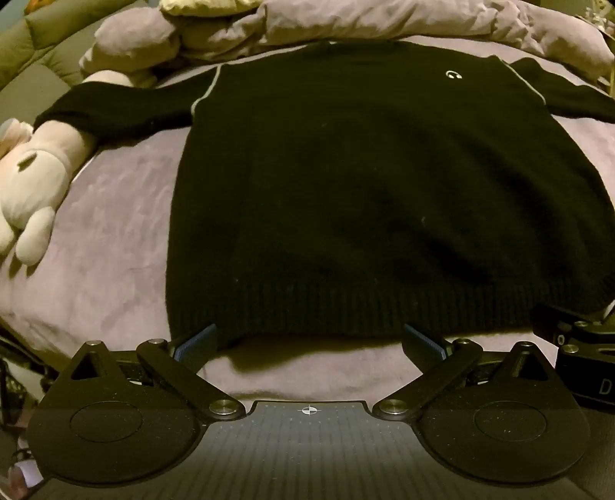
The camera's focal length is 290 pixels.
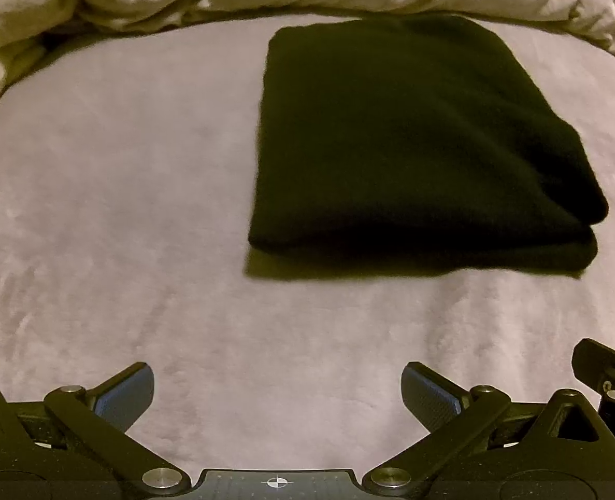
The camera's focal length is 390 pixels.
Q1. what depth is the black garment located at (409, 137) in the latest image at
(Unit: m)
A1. 0.264 m.

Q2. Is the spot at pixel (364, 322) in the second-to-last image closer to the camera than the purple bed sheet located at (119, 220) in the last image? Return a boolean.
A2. True

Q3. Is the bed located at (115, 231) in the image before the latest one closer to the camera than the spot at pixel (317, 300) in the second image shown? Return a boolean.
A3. False

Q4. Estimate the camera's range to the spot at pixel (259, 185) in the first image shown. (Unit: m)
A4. 0.252 m.

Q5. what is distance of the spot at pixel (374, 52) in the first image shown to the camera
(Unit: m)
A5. 0.463 m.

